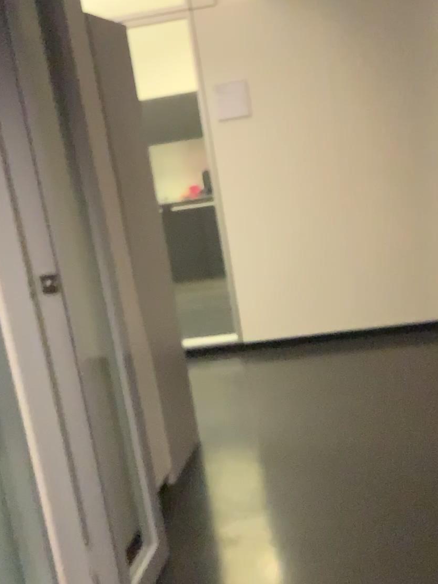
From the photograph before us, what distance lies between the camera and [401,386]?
14.1 ft

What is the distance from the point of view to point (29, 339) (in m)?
2.23

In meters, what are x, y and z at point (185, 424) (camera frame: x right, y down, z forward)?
(-0.15, 0.59, 3.70)

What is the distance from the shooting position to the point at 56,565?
2.33m

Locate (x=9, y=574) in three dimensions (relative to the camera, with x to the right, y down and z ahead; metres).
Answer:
(-0.56, 0.75, 2.24)

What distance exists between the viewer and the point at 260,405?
439cm

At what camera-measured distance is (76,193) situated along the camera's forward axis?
2.61 meters

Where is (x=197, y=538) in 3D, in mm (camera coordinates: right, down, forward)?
(-77, 879, 2965)

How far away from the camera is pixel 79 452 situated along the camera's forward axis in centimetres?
234

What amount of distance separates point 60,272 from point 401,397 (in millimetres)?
2239

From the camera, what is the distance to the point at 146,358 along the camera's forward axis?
3402mm

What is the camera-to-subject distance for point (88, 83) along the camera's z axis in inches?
115

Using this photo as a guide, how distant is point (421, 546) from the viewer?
2.65 meters
